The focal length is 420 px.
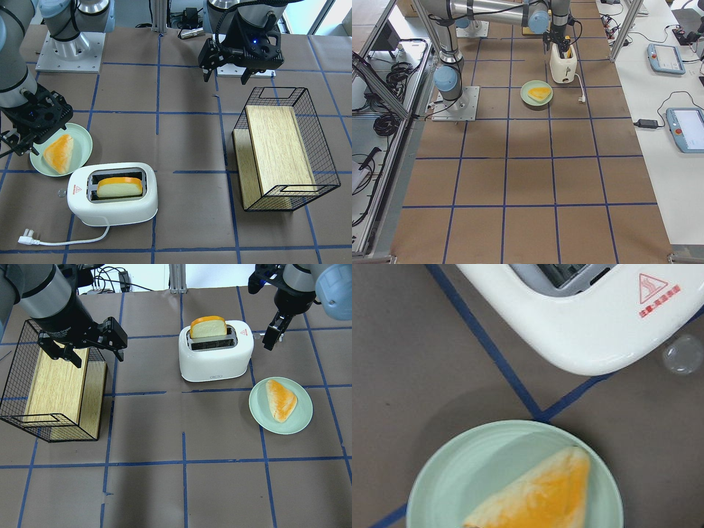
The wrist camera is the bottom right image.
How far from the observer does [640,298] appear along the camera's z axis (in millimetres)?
220

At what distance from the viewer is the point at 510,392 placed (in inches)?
15.43

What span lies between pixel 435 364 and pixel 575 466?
15.8cm

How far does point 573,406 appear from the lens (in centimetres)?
39.1

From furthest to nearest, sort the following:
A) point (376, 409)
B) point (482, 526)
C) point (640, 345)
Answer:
point (376, 409)
point (482, 526)
point (640, 345)

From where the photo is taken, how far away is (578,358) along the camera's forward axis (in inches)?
9.09

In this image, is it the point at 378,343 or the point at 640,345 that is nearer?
the point at 640,345

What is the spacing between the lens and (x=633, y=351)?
22.8 cm

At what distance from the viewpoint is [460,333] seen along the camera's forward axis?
385 millimetres

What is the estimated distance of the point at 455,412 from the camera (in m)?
0.40

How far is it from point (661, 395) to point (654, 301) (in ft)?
0.60

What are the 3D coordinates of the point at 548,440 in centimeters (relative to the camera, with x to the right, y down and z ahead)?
(1.9, 4.1, 39.0)

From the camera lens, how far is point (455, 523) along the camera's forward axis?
0.41 metres

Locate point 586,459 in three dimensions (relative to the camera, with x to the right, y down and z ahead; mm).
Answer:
(53, 57, 373)

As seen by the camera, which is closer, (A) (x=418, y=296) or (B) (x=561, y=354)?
(B) (x=561, y=354)

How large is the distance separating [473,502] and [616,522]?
0.450 feet

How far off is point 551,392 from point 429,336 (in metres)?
0.12

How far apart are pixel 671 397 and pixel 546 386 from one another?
0.12 m

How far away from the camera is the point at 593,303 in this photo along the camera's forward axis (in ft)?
0.73

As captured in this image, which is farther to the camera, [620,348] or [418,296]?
[418,296]

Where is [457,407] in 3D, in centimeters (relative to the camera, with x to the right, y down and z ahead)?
(-6.6, 1.1, 39.8)

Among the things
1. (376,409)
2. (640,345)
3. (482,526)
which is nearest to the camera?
(640,345)

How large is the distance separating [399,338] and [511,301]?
0.20 metres
